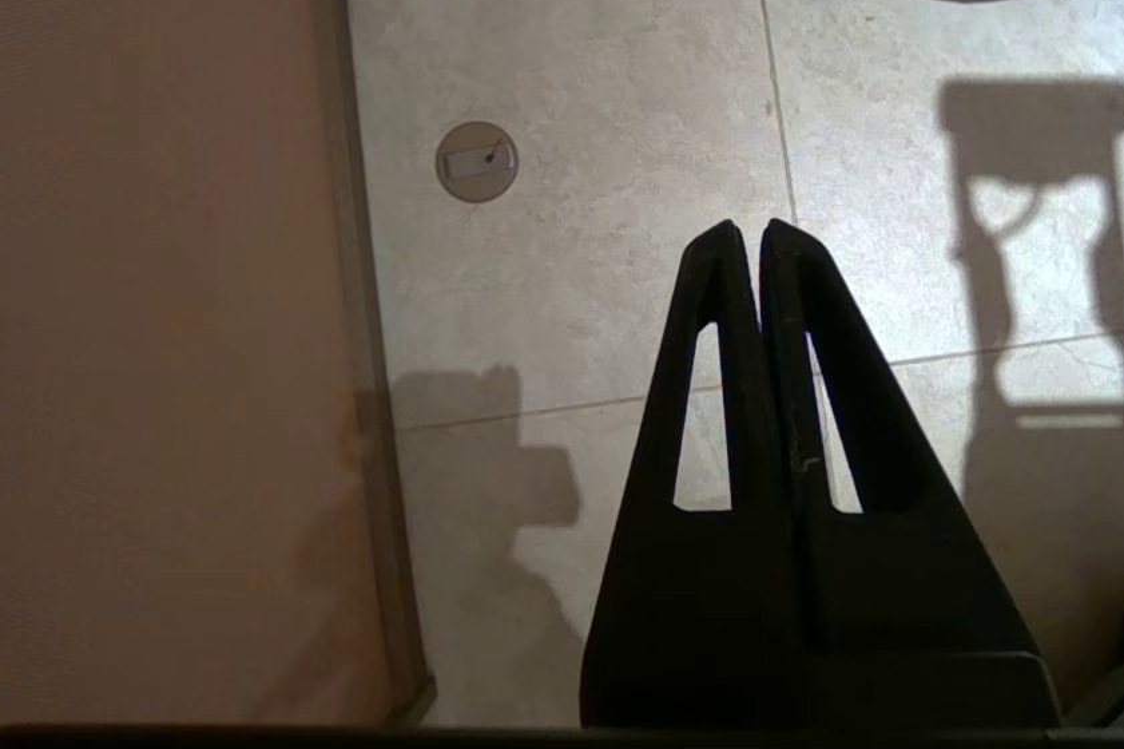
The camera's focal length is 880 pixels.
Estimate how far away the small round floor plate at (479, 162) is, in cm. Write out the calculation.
True size: about 5.8 cm
Edges: (436, 162), (517, 162)
Size in the image = 517 - 436 = 81 px
Depth = focal length * true size / size in the image = 880 * 5.8 / 81 = 63.0 cm
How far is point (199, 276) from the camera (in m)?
0.397
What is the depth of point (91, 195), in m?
0.330
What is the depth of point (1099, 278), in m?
0.630
